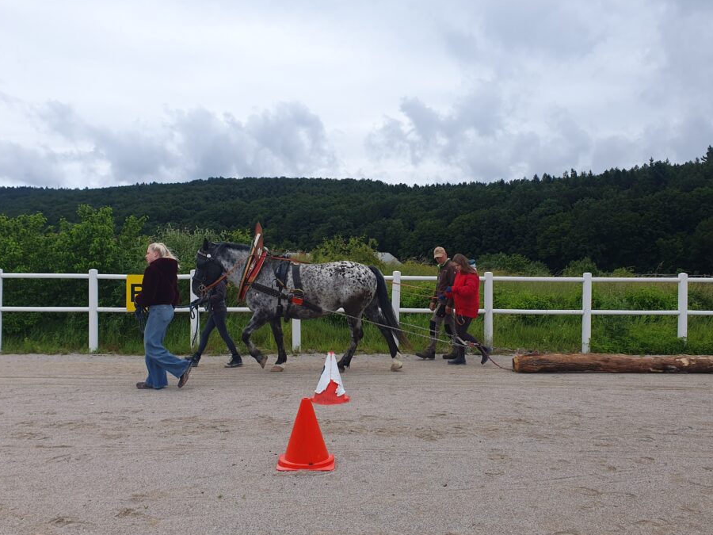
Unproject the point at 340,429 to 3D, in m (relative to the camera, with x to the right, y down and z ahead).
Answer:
(-0.14, 1.42, 5.84)

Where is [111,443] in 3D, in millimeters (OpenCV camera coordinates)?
(-1959, 1407, 5376)

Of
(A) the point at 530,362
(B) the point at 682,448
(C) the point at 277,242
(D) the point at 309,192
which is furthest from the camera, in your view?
(D) the point at 309,192

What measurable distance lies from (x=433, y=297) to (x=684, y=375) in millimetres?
3792

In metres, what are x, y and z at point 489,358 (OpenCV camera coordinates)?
(2.03, 1.39, 10.13)

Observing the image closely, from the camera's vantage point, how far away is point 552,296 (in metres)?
15.7

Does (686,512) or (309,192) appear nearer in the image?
(686,512)

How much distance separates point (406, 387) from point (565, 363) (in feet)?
8.39

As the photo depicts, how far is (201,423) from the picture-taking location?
609cm

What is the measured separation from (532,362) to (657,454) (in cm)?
414

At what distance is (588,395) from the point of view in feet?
25.0

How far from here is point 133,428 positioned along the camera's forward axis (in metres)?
5.89

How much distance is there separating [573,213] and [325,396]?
59.6m

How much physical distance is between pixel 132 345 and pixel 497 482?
338 inches

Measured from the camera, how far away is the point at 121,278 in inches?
443

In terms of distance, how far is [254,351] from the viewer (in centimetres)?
928

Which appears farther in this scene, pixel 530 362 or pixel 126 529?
pixel 530 362

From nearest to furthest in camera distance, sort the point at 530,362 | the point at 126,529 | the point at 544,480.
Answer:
1. the point at 126,529
2. the point at 544,480
3. the point at 530,362

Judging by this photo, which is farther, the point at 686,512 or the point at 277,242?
the point at 277,242

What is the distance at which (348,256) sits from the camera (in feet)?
51.1

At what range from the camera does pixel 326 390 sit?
7018 mm

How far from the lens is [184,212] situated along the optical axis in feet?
182

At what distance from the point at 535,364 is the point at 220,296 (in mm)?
4522
